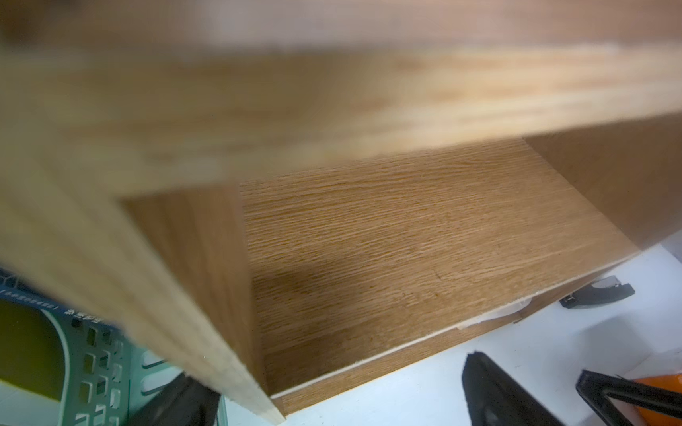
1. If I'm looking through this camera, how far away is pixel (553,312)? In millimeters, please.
About 367 millimeters
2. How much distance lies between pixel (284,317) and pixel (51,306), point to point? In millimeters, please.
About 152 millimeters
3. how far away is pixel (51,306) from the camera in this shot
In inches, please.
About 6.8 inches
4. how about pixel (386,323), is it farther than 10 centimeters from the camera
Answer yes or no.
Yes
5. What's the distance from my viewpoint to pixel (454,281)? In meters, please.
About 0.183 meters
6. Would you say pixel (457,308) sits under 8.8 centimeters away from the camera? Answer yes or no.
No
